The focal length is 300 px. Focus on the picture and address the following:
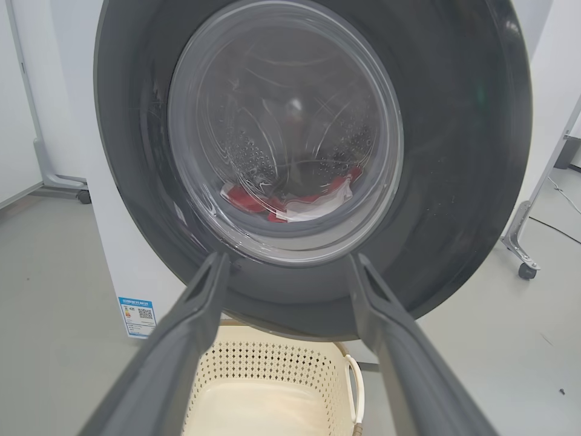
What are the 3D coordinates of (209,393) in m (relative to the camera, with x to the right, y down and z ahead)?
(-0.150, 0.324, 0.524)

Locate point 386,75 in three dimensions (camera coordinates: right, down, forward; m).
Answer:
(0.112, -0.165, 0.348)

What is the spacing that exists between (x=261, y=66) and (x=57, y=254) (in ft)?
2.77

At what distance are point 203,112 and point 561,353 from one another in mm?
1012

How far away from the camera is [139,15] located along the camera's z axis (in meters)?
0.32

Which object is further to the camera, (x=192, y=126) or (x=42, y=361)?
(x=42, y=361)

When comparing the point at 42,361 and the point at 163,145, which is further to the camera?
the point at 42,361

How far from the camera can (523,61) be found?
0.648 ft

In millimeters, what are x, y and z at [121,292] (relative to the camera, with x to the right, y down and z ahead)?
(-318, 140, 545)

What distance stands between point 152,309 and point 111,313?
208mm

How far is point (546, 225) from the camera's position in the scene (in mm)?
1457

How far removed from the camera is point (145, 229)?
434 mm

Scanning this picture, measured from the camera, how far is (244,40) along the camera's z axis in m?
0.39

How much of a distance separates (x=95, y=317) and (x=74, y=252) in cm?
30.5

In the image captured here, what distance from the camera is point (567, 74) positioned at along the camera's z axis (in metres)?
0.84

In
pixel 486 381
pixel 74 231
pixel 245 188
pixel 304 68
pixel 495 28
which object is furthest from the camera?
pixel 74 231

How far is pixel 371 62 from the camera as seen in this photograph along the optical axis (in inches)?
14.24

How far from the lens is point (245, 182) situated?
0.49 metres

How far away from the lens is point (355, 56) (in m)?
0.36

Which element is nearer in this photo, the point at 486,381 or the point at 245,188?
the point at 245,188

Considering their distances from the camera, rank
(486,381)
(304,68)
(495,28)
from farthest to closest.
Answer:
(486,381) > (304,68) > (495,28)

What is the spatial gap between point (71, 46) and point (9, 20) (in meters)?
0.85

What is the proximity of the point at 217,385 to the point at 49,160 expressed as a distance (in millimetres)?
1073
